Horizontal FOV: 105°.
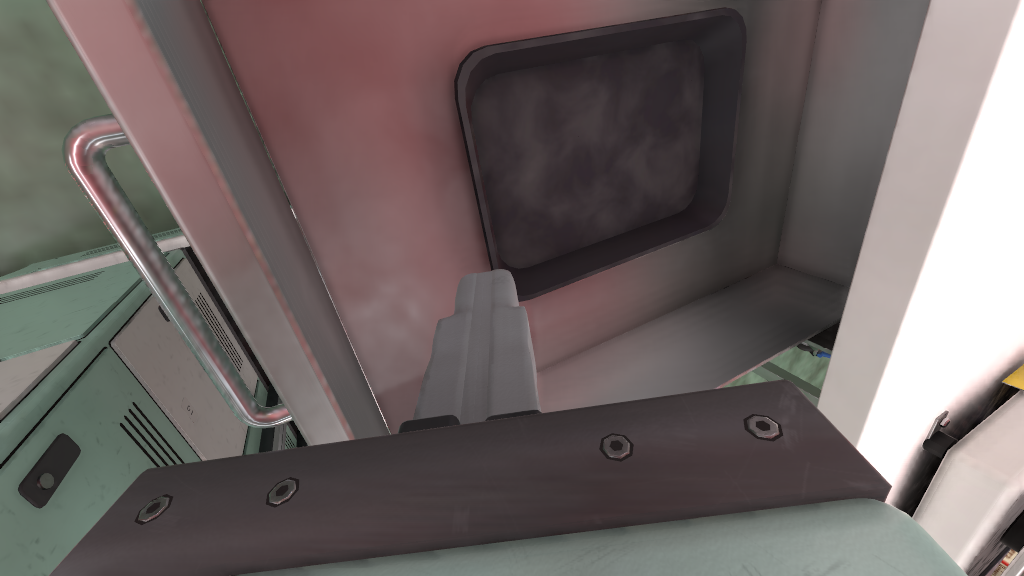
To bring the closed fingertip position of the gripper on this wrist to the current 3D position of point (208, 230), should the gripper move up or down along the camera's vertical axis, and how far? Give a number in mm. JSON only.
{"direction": "up", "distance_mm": 21}

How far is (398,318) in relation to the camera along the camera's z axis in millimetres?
310

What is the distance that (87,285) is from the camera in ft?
1.79

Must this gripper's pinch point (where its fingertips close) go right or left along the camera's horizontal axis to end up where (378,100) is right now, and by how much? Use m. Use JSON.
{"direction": "left", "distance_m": 0.076}

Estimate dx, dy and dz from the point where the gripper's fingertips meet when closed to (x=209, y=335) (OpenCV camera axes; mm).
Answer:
(-145, 22, 48)

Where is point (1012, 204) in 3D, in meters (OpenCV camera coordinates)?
(0.382, -0.064, 0.301)

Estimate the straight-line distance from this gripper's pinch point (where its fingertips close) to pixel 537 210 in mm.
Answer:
184

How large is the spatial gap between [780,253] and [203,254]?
569mm

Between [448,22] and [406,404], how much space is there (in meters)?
0.29

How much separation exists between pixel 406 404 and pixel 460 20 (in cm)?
29.3

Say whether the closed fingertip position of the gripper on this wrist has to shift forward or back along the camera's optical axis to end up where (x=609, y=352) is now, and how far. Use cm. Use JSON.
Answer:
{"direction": "forward", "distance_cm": 25.1}

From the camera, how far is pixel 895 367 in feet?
1.07

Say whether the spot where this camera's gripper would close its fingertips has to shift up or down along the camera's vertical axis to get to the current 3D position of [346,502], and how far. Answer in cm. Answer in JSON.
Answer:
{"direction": "down", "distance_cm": 2.8}

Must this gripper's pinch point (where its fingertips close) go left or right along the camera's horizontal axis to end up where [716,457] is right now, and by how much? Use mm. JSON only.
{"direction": "right", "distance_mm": 36}

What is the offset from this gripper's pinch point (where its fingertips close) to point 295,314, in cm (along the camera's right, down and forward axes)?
(-7.7, 0.8, 0.3)

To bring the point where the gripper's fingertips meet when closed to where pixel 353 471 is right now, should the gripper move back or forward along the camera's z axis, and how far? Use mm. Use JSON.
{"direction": "back", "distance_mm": 92}

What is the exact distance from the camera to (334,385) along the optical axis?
182 mm

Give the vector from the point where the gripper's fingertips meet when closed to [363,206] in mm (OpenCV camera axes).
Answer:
(-92, -58, 116)

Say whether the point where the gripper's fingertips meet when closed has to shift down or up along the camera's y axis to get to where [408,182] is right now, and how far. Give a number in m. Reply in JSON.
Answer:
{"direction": "up", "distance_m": 0.076}

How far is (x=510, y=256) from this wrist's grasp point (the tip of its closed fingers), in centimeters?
17.7
